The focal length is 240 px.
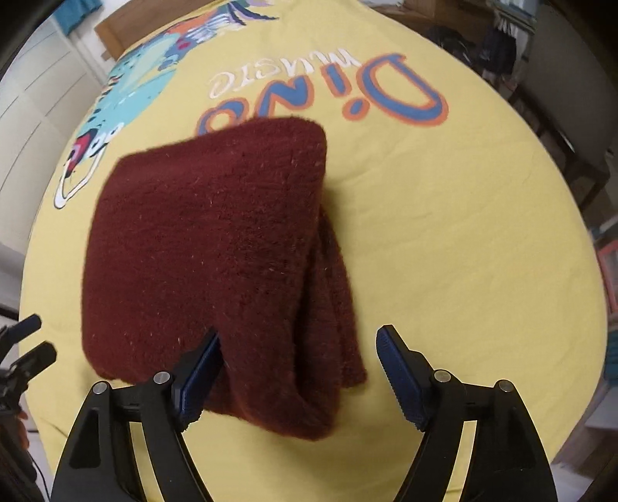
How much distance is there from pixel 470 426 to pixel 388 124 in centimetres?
30.3

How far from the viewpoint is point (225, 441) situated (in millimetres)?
154

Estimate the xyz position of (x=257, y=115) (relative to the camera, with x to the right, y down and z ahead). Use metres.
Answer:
(-0.060, -0.186, 0.252)

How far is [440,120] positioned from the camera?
21.5 cm

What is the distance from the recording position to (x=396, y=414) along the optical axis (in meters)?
0.143

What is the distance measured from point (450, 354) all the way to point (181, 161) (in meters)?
0.256

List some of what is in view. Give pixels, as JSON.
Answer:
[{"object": "dark red knit garment", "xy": [208, 247]}]

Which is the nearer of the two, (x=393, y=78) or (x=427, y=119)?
(x=427, y=119)

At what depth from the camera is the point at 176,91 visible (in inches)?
13.52

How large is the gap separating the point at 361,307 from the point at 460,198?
0.456 feet

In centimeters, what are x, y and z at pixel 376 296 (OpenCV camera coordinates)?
(5.4, 2.4, 17.3)

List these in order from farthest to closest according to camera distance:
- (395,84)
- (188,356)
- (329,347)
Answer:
(395,84) > (329,347) > (188,356)

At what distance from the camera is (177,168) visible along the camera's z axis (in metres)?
0.151

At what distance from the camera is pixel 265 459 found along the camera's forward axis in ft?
0.478

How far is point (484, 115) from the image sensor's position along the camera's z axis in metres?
0.216

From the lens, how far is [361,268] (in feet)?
0.592

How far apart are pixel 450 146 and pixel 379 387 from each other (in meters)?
0.246

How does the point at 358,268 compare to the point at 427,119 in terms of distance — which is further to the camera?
the point at 427,119
